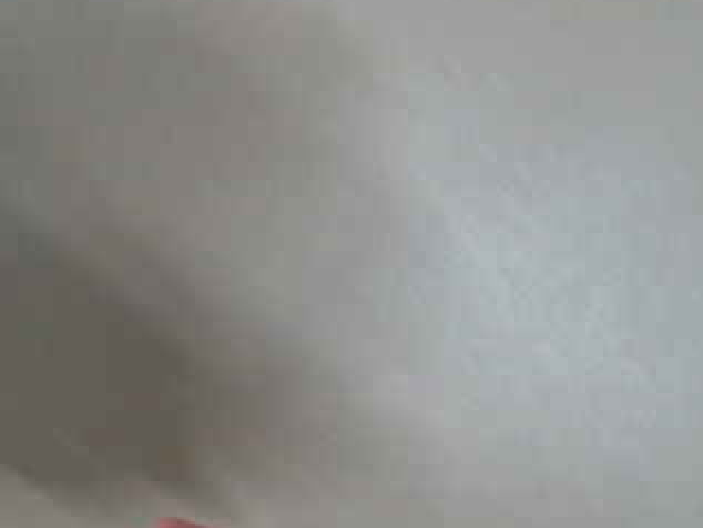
What is the distance between the surface at (242, 205) and the surface at (291, 47), measured point to point?
approx. 4 centimeters
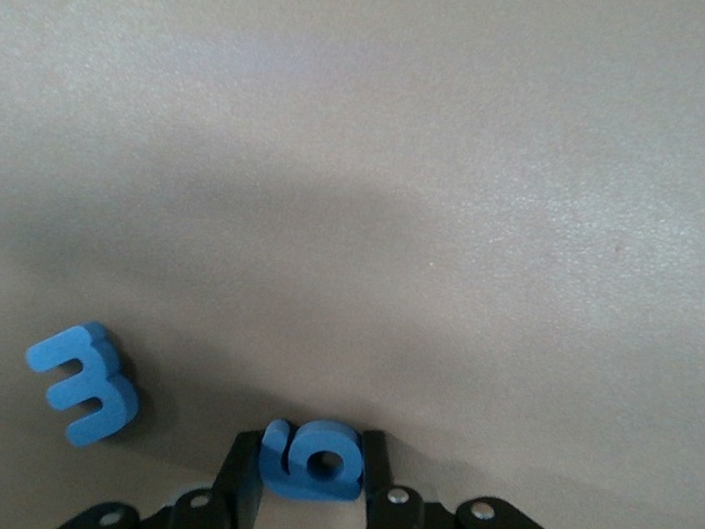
What is the distance between the surface at (525, 191) and the surface at (311, 108), measured point to point?
approx. 7 centimeters
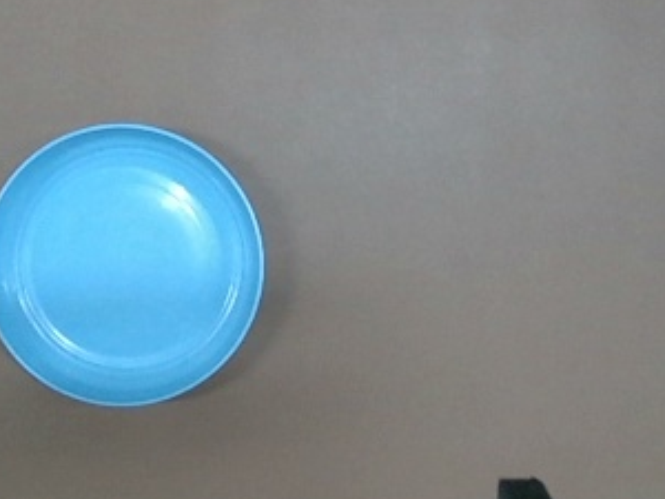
What is the distance between the surface at (318, 134) and the surface at (568, 327), measured point to point?
approx. 23 centimeters
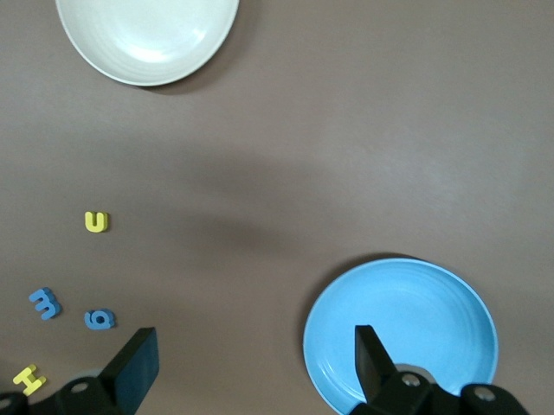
What is the distance between the surface at (73, 373) and the surface at (277, 334), measured point to point?
approx. 27 centimeters
